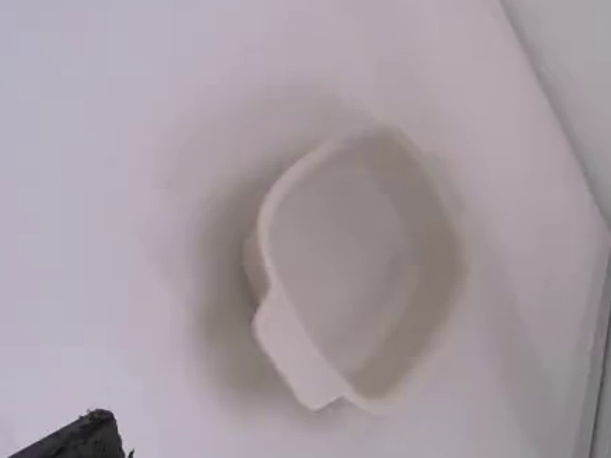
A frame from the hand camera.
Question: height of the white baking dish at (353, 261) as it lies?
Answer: It's 44 mm tall.

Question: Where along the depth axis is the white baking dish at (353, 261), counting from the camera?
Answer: It's 371 mm away.

